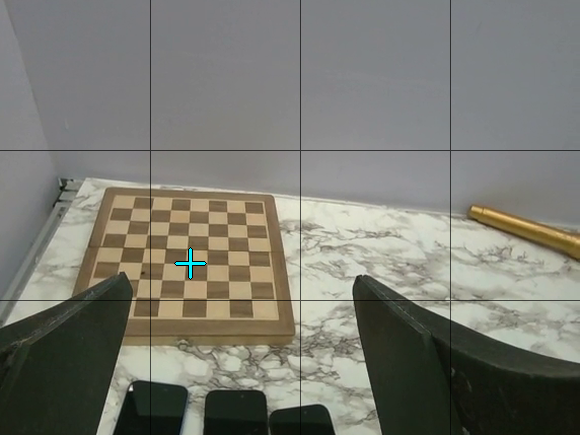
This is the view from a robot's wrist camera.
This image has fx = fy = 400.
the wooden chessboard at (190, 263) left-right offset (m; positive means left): 0.092
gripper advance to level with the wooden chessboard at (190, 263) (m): 0.258
